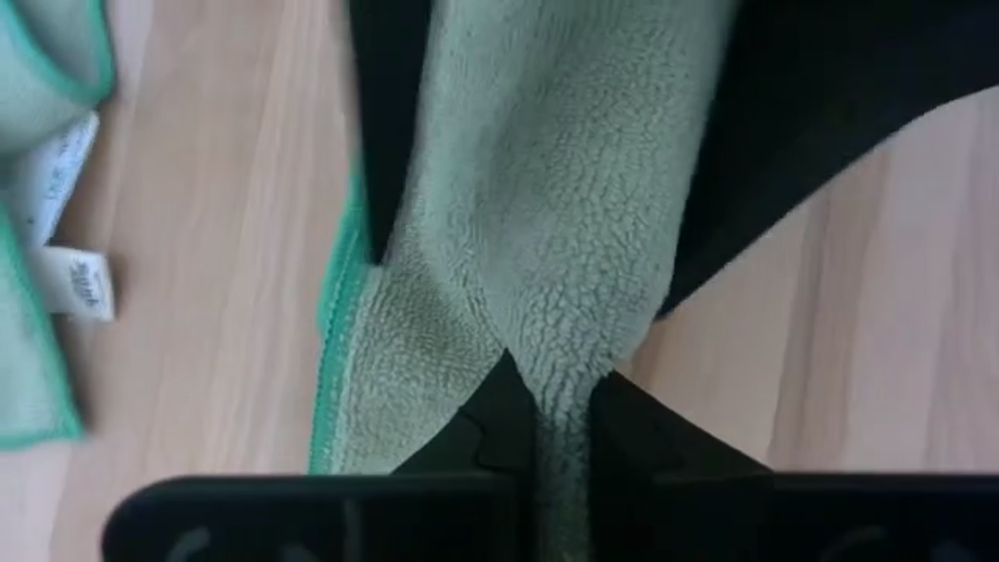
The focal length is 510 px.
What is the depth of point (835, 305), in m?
0.16
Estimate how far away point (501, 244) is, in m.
0.10
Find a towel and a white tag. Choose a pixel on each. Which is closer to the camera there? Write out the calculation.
Towel: at (525, 270), depth ~ 8.9 cm
White tag: at (71, 272), depth ~ 17.3 cm
Depths: 8.9 < 17.3
Answer: towel
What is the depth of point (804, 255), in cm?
16.0
